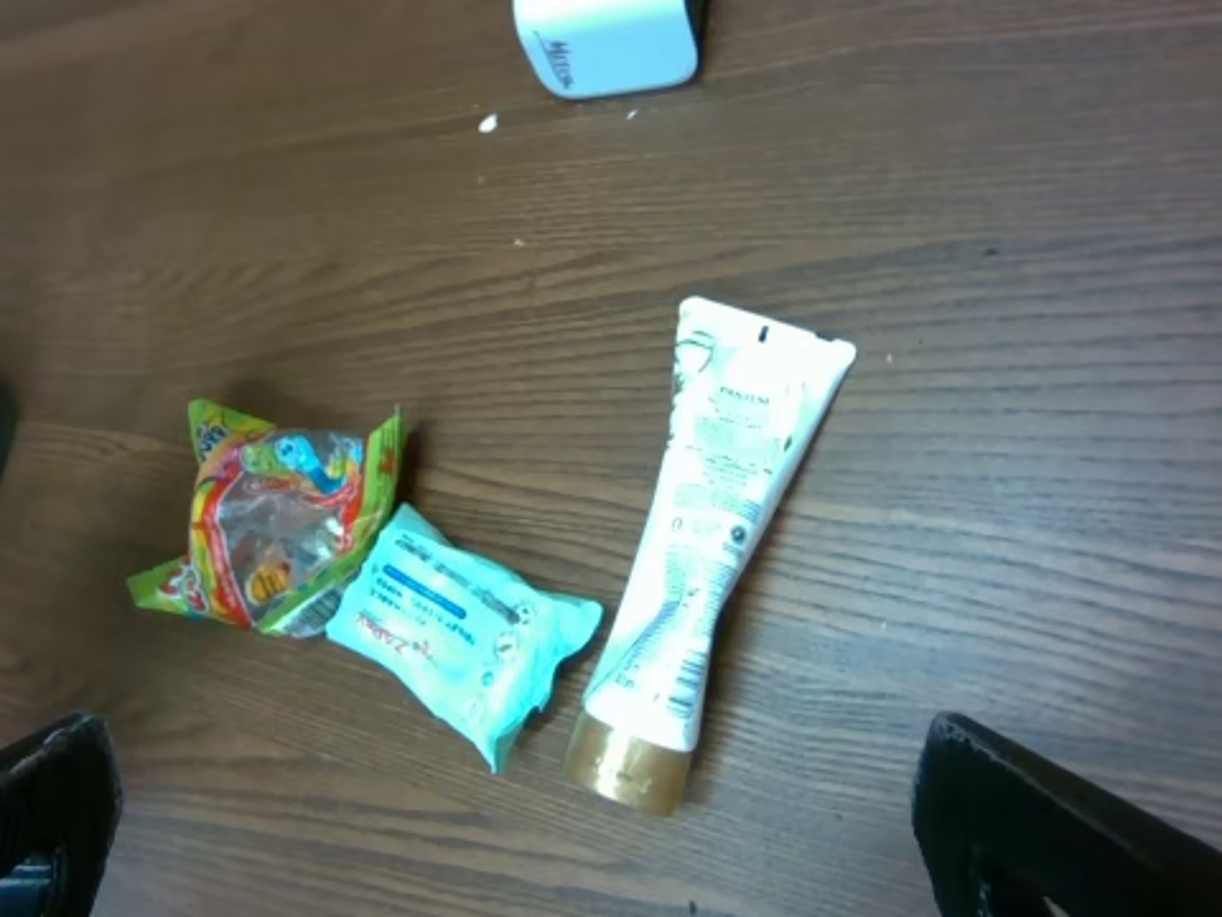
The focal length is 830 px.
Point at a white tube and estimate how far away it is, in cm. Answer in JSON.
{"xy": [759, 370], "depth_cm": 35.4}
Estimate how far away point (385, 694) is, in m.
0.425
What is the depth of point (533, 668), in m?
0.364
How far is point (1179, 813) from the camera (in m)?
0.274
